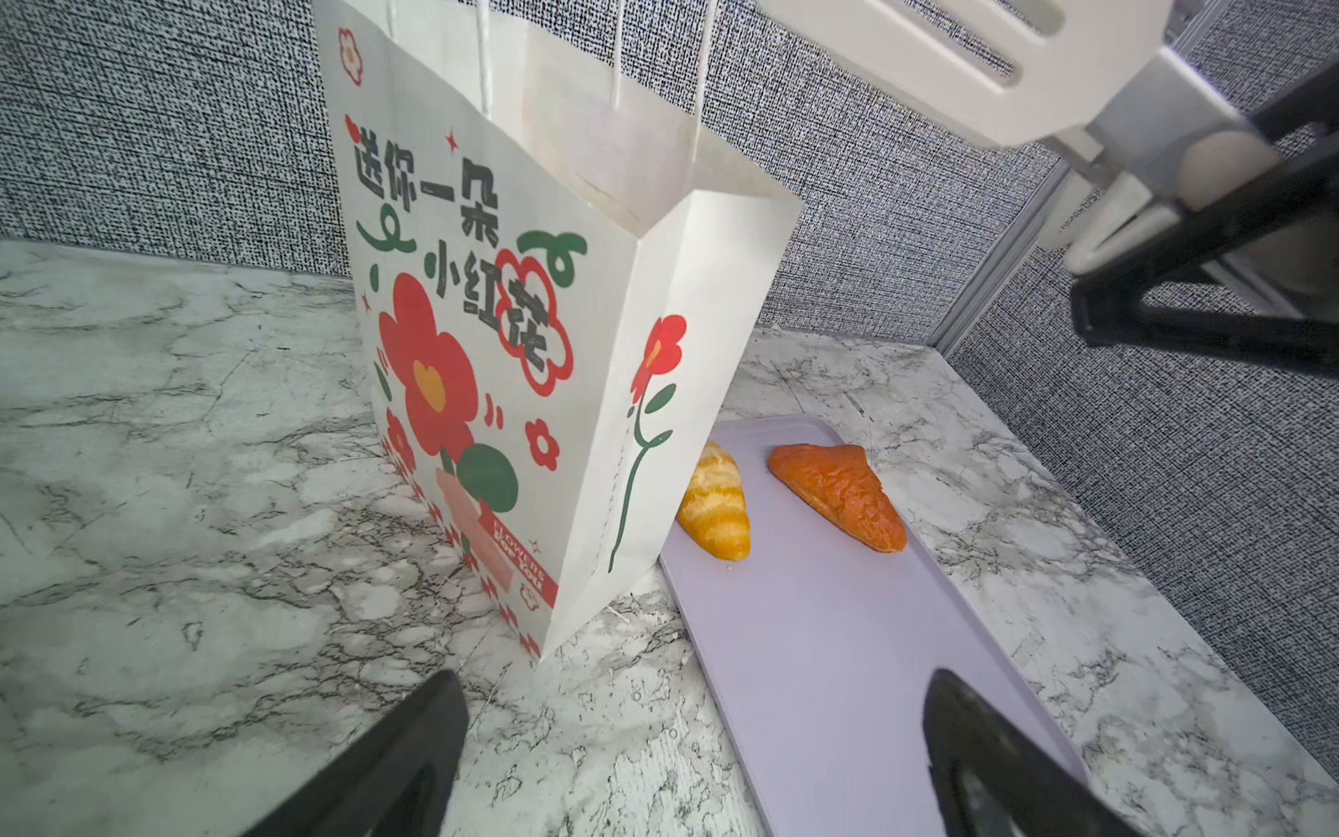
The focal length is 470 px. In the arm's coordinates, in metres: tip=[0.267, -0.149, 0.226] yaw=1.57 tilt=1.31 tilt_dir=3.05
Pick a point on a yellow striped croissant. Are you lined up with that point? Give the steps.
Yellow striped croissant: pixel (717, 508)
Where the gripper would land, going straight down: below the image
Offset right in the image ≈ 0.088 m
Offset up in the image ≈ 0.205 m
Image right, in the arm's axes = (cos(yaw), sin(yaw)) = (cos(1.57), sin(1.57)) = (0.001, 1.000)
Image up, in the arm's axes = (-sin(yaw), cos(yaw)) = (-1.000, 0.001)
Move = offset right * image right + offset up * image up = 0.088 * (0.001, 1.000) + 0.205 * (-1.000, 0.001) = (-0.205, 0.088) m
New position = tip + move = (0.267, -0.149) + (-0.205, 0.088) = (0.062, -0.061) m
Distance to move = sqrt((-0.205)^2 + 0.088^2) = 0.223 m
Lined up (within 0.02 m)? 0.223 >= 0.02, so no
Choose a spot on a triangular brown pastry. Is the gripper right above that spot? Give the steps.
Triangular brown pastry: pixel (841, 496)
Where the gripper would land, going straight down: below the image
Offset right in the image ≈ 0.214 m
Offset up in the image ≈ 0.248 m
Image right, in the arm's axes = (cos(yaw), sin(yaw)) = (cos(1.57), sin(1.57)) = (0.001, 1.000)
Image up, in the arm's axes = (-sin(yaw), cos(yaw)) = (-1.000, 0.001)
Move = offset right * image right + offset up * image up = 0.214 * (0.001, 1.000) + 0.248 * (-1.000, 0.001) = (-0.248, 0.214) m
New position = tip + move = (0.267, -0.149) + (-0.248, 0.214) = (0.019, 0.065) m
Distance to move = sqrt((-0.248)^2 + 0.214^2) = 0.328 m
Lined up (within 0.02 m)? 0.328 >= 0.02, so no
